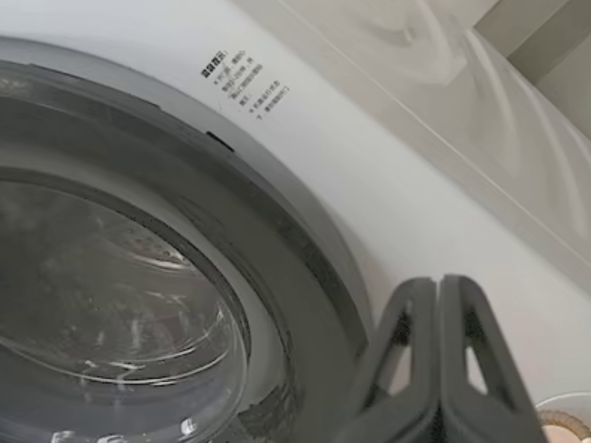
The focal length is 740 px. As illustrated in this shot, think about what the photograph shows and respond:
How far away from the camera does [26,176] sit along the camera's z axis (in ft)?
1.577

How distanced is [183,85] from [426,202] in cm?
16.8

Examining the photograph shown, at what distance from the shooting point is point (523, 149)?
60.3 cm

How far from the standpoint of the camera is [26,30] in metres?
0.444

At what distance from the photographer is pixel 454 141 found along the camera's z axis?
0.507m

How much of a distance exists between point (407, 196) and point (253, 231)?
10.1 centimetres

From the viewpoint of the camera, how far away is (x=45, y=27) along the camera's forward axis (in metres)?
0.441

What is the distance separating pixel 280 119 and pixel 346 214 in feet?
0.262

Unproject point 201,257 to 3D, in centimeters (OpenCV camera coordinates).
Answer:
(-6.1, 2.3, 49.5)

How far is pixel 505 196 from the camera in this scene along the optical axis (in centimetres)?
50.4

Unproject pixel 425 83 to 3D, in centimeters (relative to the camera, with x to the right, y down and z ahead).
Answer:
(9.5, -10.3, 53.9)

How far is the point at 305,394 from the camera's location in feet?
1.768

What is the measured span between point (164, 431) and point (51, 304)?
6.01 inches

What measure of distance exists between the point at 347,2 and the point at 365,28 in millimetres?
29

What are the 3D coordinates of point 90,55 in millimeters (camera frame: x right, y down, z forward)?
(-120, -98, 449)

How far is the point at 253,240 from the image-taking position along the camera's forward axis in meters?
0.463

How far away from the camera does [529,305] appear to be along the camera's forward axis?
511 millimetres

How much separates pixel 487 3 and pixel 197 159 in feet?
3.246
